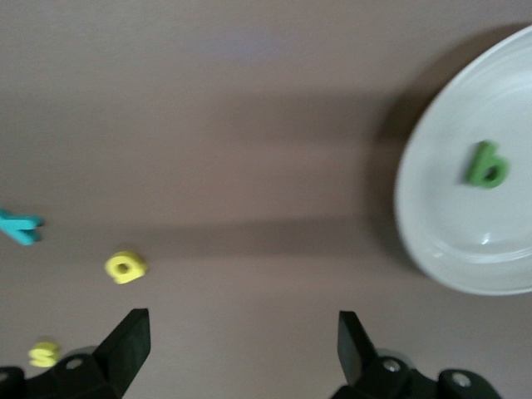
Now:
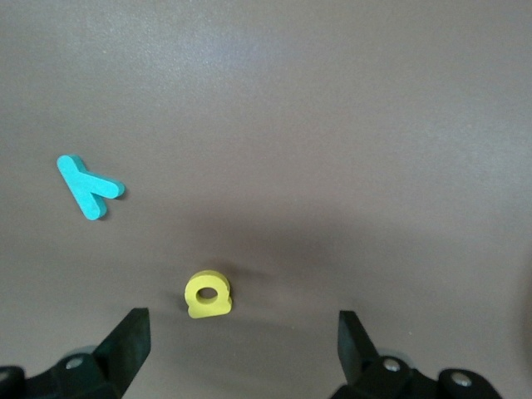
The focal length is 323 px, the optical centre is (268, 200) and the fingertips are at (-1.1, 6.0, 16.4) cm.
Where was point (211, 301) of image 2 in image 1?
[128, 271]
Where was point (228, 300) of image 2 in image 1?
[141, 267]
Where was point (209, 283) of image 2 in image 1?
[123, 260]
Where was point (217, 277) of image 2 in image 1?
[125, 255]
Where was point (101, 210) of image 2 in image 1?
[33, 237]
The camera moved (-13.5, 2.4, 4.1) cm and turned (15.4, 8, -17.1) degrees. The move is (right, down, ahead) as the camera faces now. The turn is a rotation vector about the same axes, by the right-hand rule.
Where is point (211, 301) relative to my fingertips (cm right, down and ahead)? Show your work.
In image 1: (128, 271)
Lens distortion: small
Corrected for the turn = (128, 271) rotated by (-15.4, -8, 17.1) degrees = (23, 317)
Shift in x = 23 - 211 = -188 px
Pixels from centre = 23 - 268 = -245 px
Depth = (focal length × move right - pixels from centre × move ahead) / shift = (323 × (-13.5) - (-245) × 4.1) / (-188) = (-4360.5 - (-1004.5)) / (-188) = -3356 / (-188) = 17.9 cm
Right of the camera = (x - centre x) × depth / focal length = (211 - 268) × 17.9 / 323 = -3.2 cm
Down from the camera = (y - centre y) × depth / focal length = (301 - 200) × 17.9 / 323 = 5.6 cm
From the fingertips = (right, down, depth) - fingertips = (-3.2, 5.6, 17.9) - (-1.1, 6.0, 16.4) = (-2.1, -0.4, 1.5) cm
Between the fingers? no
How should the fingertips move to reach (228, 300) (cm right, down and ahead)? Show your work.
In image 1: (141, 267)
Lens distortion: small
Corrected for the turn = (141, 267) rotated by (-15.4, -8, 17.1) degrees = (41, 317)
Shift in x = 41 - 228 = -187 px
Pixels from centre = 41 - 268 = -227 px
Depth = (focal length × move right - pixels from centre × move ahead) / shift = (323 × (-13.5) - (-227) × 4.1) / (-187) = (-4360.5 - (-930.7)) / (-187) = -3429.8 / (-187) = 18.3 cm
Right of the camera = (x - centre x) × depth / focal length = (228 - 268) × 18.3 / 323 = -2.3 cm
Down from the camera = (y - centre y) × depth / focal length = (300 - 200) × 18.3 / 323 = 5.7 cm
From the fingertips = (right, down, depth) - fingertips = (-2.3, 5.7, 18.3) - (-1.1, 6.0, 16.4) = (-1.2, -0.3, 1.9) cm
Between the fingers? no
